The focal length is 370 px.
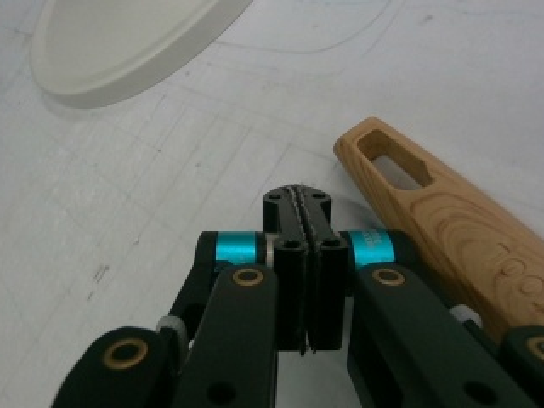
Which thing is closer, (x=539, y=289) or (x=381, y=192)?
(x=539, y=289)

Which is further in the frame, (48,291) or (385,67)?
(48,291)

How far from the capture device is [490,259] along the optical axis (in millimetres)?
70

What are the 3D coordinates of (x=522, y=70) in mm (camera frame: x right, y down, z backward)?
(67, -36, -101)

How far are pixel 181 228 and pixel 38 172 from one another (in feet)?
0.390

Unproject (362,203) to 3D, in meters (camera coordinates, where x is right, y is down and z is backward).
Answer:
(0.025, 0.000, -0.103)

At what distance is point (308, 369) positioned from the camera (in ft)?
0.315

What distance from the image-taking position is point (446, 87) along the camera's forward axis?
10.9cm

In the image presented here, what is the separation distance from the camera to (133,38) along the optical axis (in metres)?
0.179

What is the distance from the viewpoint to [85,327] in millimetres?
139

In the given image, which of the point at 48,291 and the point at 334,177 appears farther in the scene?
the point at 48,291

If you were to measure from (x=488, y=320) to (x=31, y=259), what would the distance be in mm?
187

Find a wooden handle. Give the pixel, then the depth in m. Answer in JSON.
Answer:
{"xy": [459, 230], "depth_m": 0.076}

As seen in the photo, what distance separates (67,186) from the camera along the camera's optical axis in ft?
0.592

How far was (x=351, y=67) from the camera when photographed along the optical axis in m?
0.127

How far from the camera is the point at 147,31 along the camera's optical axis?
0.575 ft

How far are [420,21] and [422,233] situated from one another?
0.080 m

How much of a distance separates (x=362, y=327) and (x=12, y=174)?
227 millimetres
